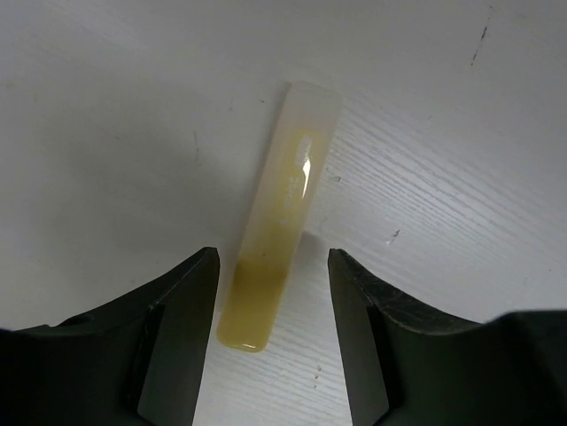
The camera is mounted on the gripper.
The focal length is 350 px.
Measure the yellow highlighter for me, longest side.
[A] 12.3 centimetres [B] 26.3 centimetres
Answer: A
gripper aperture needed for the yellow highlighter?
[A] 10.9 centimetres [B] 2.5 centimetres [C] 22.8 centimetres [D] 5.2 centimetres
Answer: B
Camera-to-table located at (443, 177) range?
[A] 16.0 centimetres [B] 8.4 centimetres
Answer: A
